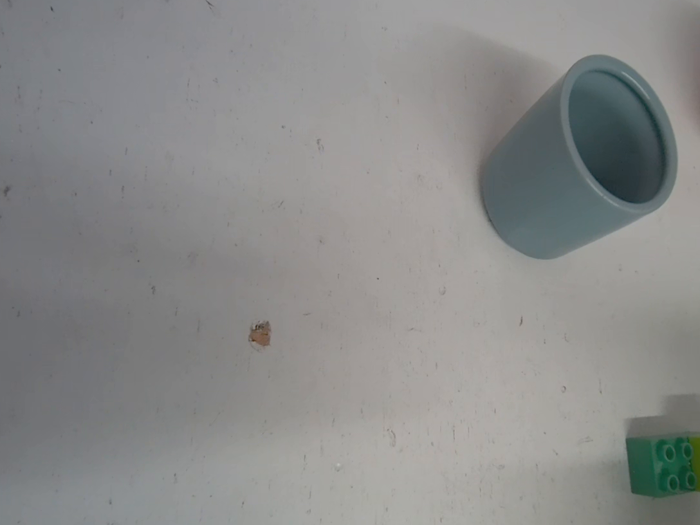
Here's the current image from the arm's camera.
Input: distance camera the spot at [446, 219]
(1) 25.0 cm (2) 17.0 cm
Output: 1
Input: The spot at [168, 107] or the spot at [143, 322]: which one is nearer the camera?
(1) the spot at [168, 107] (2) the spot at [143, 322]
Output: 2
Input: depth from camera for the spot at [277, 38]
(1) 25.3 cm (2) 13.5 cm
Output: 1
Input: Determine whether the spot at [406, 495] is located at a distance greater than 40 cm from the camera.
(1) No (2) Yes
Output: 1
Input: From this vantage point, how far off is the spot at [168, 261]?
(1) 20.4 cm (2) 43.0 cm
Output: 1
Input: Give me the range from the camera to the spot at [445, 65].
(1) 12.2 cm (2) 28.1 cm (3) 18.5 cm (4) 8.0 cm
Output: 2
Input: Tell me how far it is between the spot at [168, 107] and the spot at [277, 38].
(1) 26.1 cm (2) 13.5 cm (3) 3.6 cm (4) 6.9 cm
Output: 4
